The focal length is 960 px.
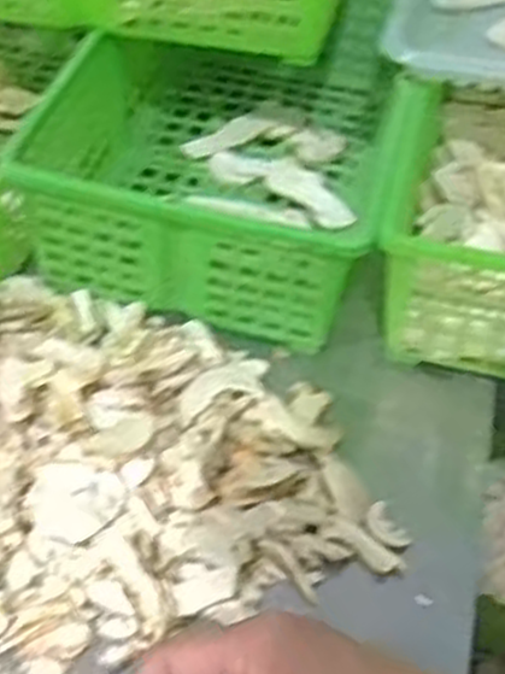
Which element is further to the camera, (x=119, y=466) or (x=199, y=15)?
(x=199, y=15)

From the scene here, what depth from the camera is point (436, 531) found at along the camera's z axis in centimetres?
50.6

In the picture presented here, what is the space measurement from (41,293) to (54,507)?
0.15 metres

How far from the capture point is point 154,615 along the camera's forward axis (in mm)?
453

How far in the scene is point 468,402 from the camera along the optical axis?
0.57 metres

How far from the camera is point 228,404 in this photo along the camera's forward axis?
0.55 meters

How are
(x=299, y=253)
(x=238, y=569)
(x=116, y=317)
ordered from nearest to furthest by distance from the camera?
(x=238, y=569)
(x=299, y=253)
(x=116, y=317)

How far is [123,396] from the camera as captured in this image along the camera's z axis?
53.9 cm

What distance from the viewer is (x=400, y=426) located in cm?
56.0

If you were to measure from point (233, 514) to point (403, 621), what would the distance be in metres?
0.10

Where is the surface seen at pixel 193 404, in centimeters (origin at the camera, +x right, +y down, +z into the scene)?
(-3.4, 3.8, 54.3)

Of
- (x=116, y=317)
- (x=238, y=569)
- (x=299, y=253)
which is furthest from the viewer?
(x=116, y=317)

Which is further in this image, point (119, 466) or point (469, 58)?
point (469, 58)

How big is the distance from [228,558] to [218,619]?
0.03 m

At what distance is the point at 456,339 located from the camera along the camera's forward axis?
563 mm

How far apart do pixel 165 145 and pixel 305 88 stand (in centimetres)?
14.8

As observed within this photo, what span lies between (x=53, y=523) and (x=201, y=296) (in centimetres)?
16.5

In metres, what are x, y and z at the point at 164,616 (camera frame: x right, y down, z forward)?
(-0.042, 0.133, 0.453)

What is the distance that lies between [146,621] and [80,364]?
0.505ft

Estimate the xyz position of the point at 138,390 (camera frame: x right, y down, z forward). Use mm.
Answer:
(-66, 31, 547)

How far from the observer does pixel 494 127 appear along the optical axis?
728 millimetres

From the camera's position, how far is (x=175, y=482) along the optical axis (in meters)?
0.50

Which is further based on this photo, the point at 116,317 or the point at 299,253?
the point at 116,317
